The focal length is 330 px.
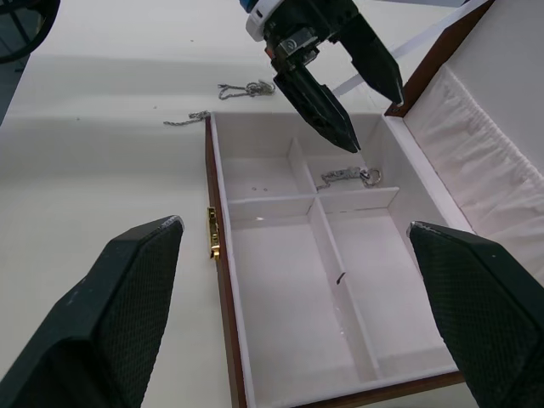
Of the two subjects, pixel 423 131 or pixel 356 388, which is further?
pixel 423 131

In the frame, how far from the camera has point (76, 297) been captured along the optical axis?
60 mm

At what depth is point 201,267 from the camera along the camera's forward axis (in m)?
0.244

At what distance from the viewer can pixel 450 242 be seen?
0.081 meters

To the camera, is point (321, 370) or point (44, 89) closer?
point (321, 370)

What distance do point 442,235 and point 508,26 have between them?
0.228 m

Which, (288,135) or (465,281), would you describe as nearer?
(465,281)

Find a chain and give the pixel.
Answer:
(348, 177)

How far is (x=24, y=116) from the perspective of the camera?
1.044ft

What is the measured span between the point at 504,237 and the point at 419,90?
0.148 m

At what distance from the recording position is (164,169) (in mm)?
295

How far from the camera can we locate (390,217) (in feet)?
0.960

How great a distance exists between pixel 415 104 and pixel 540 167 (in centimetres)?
12.7

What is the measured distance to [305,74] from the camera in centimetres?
22.4

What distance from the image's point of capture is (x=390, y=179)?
301mm

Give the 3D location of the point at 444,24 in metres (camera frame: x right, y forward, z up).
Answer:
(0.133, 0.251, 0.137)

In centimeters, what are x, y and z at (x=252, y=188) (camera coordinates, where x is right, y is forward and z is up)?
(-1.6, 29.7, 1.3)

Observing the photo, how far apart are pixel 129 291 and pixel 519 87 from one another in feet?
0.874
